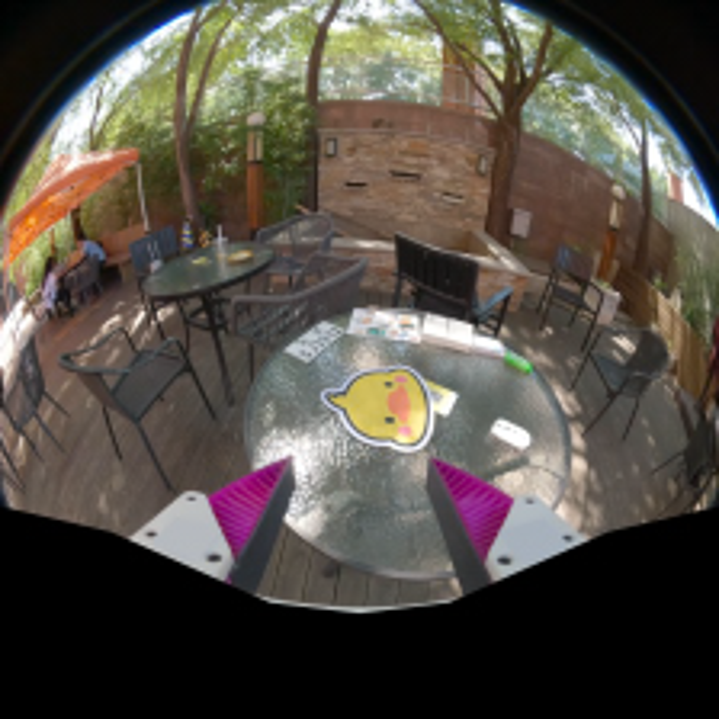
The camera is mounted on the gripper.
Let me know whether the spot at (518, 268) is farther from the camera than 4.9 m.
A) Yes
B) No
B
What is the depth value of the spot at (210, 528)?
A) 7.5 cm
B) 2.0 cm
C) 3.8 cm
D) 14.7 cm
A
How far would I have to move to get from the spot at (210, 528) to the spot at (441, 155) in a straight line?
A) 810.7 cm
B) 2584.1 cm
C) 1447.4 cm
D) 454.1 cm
D
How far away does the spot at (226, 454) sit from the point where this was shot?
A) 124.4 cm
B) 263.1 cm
A
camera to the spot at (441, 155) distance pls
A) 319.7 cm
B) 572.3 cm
A
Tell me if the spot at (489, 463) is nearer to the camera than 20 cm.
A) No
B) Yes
A
